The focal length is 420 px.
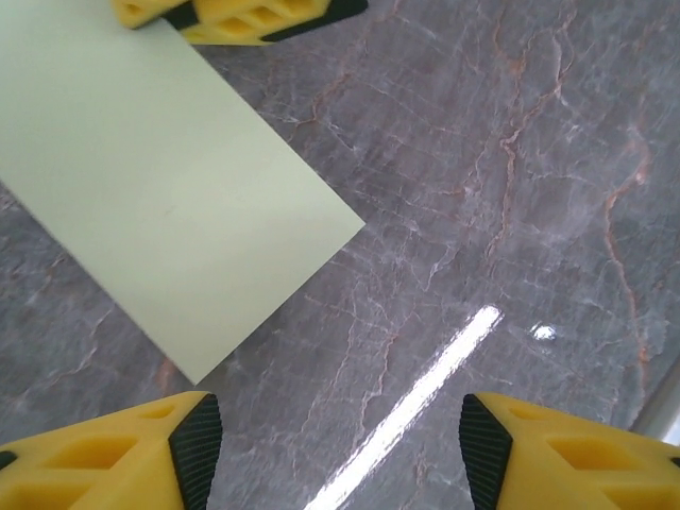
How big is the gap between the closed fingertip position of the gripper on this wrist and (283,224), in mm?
74

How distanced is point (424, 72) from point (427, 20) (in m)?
0.030

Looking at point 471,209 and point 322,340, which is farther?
point 471,209

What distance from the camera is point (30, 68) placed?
141 mm

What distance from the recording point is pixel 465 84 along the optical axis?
216mm

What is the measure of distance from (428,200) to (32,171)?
16.1 cm

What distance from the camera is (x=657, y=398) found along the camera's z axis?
0.683 feet

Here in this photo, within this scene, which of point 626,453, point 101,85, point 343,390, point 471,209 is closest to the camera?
point 626,453

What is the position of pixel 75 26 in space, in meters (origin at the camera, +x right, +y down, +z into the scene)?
(-0.088, -0.078, 0.140)

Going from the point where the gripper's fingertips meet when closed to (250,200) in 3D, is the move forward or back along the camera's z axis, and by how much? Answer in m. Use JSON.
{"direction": "forward", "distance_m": 0.058}

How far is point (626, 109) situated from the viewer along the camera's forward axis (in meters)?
0.234

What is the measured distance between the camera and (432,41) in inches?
8.50

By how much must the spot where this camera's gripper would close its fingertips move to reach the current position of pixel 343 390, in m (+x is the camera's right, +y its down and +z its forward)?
(0.003, 0.023, 0.086)

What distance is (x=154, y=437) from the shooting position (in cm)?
6.9

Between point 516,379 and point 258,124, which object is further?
point 516,379

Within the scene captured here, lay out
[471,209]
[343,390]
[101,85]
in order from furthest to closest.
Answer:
[471,209], [343,390], [101,85]

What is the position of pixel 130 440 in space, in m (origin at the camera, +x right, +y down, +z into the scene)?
(-0.035, 0.031, 0.071)

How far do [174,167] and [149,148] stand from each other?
0.037 feet

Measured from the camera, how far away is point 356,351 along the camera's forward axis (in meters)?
0.183

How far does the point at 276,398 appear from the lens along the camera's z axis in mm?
174

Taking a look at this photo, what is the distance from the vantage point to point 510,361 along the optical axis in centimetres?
19.7

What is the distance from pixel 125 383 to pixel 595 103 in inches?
10.75

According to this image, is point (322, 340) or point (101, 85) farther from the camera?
point (322, 340)

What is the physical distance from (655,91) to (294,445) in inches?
10.85

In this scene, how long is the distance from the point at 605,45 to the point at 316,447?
0.268 m

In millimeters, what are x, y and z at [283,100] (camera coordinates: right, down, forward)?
(-24, -73, 194)

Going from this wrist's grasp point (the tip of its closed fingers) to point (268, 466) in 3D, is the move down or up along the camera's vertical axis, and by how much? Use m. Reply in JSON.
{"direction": "down", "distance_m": 0.051}
